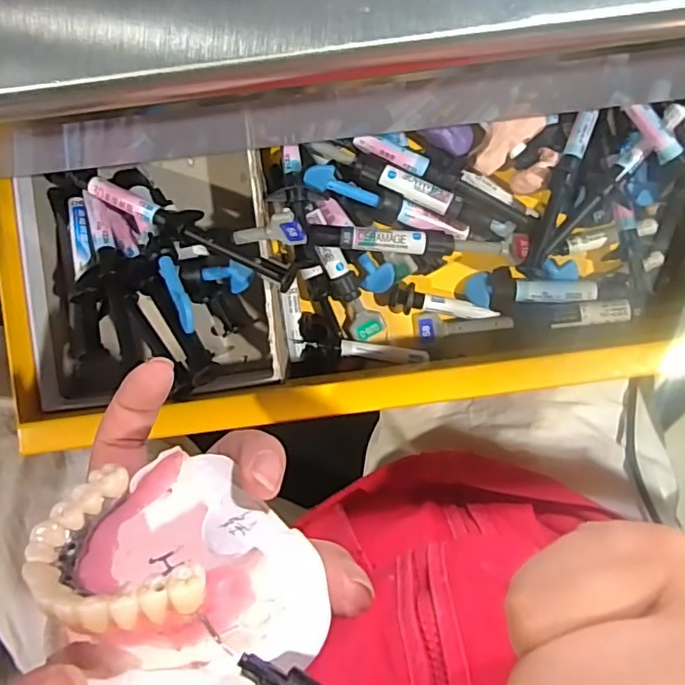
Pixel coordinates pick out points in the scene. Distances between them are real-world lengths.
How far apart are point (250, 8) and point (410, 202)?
0.173m

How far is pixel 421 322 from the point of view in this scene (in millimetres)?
335

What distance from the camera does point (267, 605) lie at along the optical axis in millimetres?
142

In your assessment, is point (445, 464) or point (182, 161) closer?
point (182, 161)

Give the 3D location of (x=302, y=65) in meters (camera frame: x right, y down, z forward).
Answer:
(-0.012, -0.080, 0.156)

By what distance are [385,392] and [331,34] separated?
0.567ft

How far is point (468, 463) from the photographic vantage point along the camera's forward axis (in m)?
0.357

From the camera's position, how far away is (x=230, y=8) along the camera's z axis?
0.480 ft

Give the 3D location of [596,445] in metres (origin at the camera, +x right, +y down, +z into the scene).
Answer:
(0.165, 0.065, 0.391)

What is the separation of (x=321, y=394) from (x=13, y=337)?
155 mm

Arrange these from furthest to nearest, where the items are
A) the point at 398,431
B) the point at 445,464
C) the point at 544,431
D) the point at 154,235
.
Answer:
1. the point at 398,431
2. the point at 544,431
3. the point at 445,464
4. the point at 154,235

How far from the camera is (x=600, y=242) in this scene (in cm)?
32.7

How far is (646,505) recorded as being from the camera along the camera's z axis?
0.388 metres

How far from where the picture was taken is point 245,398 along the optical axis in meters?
0.273

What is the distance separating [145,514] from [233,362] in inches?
6.43

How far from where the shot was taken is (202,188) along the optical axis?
31.9cm

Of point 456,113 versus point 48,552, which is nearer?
point 48,552

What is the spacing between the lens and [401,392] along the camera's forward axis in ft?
0.930

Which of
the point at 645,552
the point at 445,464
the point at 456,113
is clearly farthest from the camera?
the point at 445,464

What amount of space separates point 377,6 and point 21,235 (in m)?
0.223

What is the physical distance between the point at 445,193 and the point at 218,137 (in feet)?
0.448

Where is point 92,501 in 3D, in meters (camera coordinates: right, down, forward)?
(-0.070, 0.044, 0.158)
